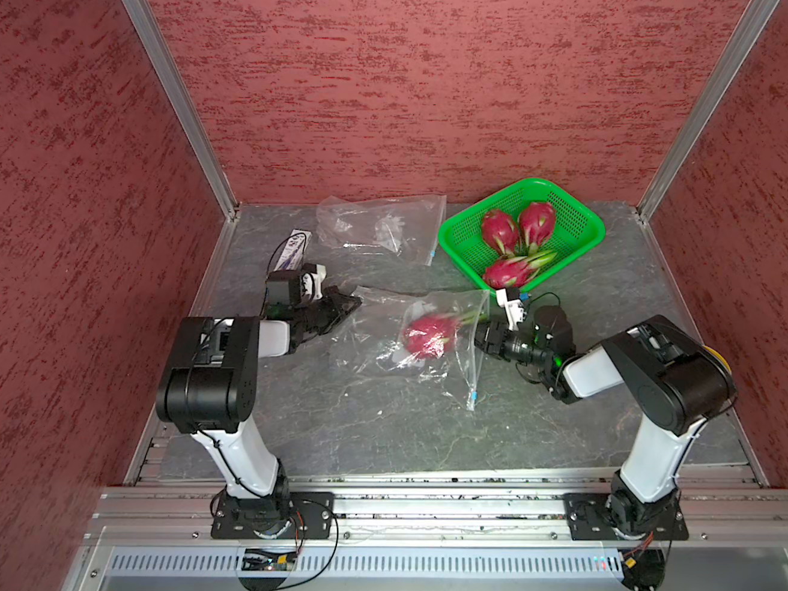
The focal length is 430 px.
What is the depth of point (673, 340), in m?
0.551
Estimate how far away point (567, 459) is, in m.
0.820
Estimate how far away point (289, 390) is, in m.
0.901
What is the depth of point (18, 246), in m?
0.607
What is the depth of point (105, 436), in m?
0.784
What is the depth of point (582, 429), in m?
0.858
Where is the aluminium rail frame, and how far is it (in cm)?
(407, 508), 77.2 cm
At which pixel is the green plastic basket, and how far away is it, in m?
(578, 228), 1.130 m
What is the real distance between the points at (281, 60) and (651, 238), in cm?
107.5
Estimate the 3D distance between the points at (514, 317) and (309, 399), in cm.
44.9
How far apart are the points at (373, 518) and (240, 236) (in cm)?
76.0
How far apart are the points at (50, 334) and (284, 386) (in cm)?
40.4
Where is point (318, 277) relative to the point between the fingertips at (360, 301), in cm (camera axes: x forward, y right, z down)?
-4.0, -8.4, -5.6
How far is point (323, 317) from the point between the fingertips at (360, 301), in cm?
12.0
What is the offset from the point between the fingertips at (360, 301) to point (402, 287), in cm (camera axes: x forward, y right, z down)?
9.3, 9.2, -2.4
